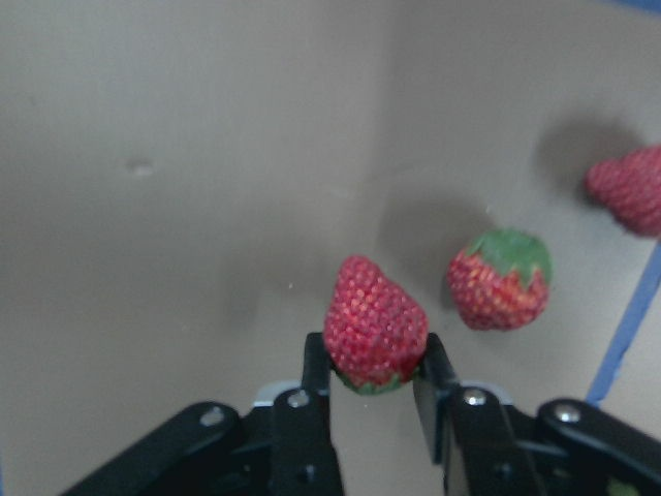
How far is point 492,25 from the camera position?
143mm

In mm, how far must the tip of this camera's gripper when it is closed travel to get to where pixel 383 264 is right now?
34

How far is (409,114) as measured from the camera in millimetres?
150

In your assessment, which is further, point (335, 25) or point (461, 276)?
point (461, 276)

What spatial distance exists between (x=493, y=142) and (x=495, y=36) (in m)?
0.032

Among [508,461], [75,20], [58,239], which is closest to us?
[508,461]

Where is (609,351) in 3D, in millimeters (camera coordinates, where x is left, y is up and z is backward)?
(-112, -44, -200)

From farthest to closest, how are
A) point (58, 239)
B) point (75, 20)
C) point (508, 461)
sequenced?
1. point (58, 239)
2. point (75, 20)
3. point (508, 461)

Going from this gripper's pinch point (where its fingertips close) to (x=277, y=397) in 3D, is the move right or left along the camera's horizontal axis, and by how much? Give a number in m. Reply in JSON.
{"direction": "left", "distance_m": 0.026}

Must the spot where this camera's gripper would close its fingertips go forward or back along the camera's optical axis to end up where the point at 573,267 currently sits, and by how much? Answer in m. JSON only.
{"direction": "forward", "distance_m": 0.022}

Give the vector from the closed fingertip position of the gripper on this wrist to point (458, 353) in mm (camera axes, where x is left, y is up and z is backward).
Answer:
(-35, -3, -29)

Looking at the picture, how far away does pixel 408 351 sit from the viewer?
0.437ft

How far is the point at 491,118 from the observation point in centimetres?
15.4

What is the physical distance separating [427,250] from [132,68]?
107mm

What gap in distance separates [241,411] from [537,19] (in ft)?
0.547

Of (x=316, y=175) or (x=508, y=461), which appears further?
(x=316, y=175)

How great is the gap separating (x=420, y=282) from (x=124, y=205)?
102mm

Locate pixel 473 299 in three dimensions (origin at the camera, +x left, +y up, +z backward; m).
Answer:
(-0.043, -0.017, -0.153)

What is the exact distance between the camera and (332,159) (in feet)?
0.496

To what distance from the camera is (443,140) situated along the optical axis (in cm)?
15.5

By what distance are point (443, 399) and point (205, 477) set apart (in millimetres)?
57

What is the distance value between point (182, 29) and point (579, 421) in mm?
136

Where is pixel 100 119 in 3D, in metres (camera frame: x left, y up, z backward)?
(0.067, 0.036, -0.136)

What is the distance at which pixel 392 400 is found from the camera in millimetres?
191

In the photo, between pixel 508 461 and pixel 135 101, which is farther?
pixel 135 101

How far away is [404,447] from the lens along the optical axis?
0.202 meters

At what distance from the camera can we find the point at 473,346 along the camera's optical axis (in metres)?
0.188
